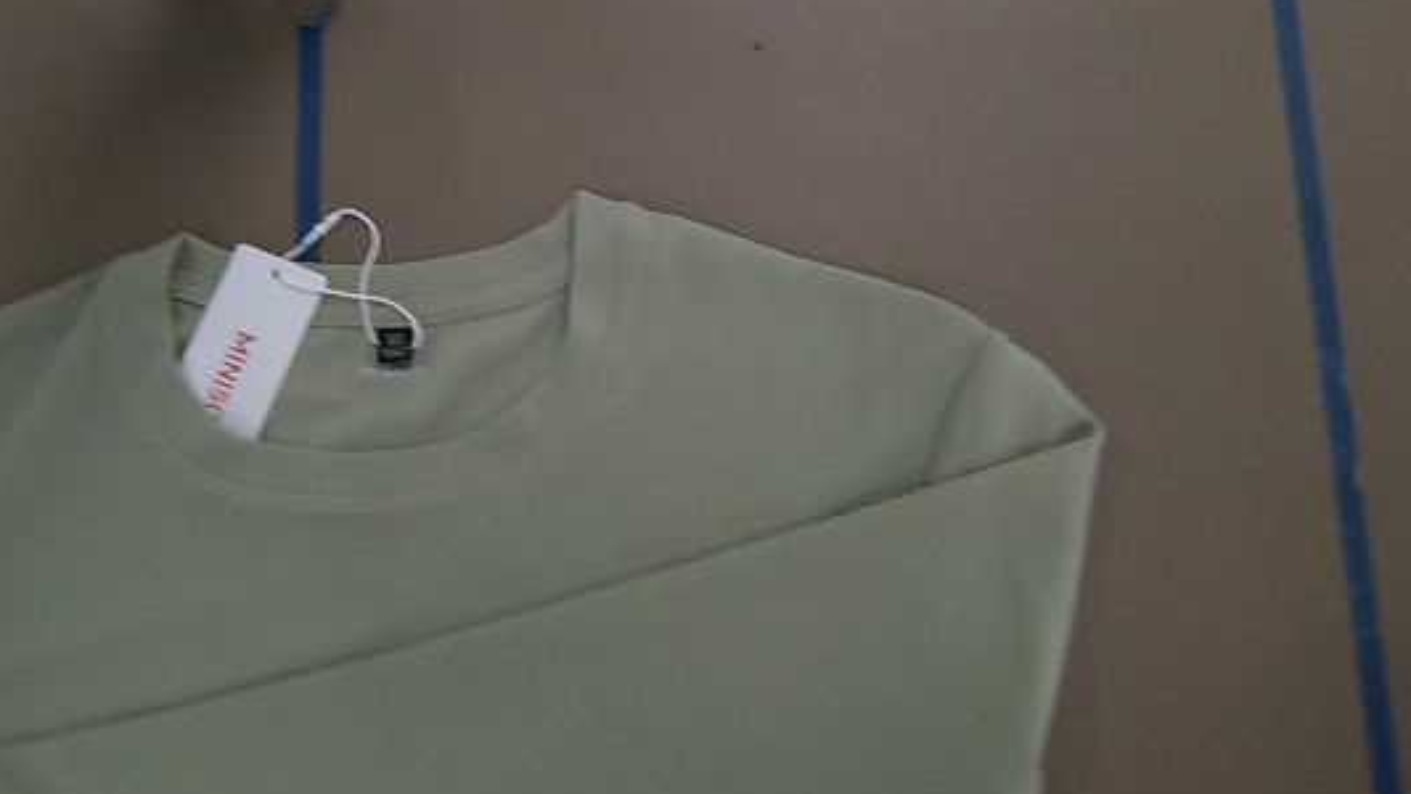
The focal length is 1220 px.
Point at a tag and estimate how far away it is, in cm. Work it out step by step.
Location: (242, 350)
Edge pixels: (212, 414), (282, 260)
Span in the image = sqrt((282 - 212)^2 + (414 - 260)^2) = 169 px
Actual span ≈ 6.7 cm
Distance = focal length * actual span / span in the image = 1220 * 6.7 / 169 = 48.4 cm
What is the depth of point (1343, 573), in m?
0.46
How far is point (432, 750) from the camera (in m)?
0.45
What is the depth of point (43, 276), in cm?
49.6
